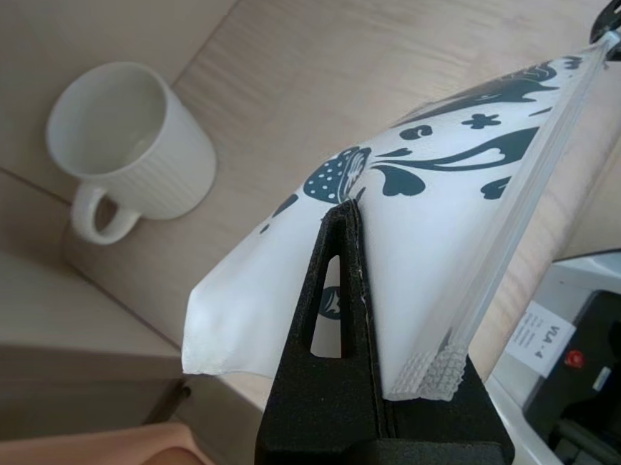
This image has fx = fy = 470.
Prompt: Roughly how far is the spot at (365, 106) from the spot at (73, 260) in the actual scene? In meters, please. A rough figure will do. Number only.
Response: 0.27

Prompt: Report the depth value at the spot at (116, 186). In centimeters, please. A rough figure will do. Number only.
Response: 32

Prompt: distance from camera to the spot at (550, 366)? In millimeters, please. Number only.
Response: 777

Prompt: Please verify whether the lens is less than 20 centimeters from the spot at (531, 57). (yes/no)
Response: no

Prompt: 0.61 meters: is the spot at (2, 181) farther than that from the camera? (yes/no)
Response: no

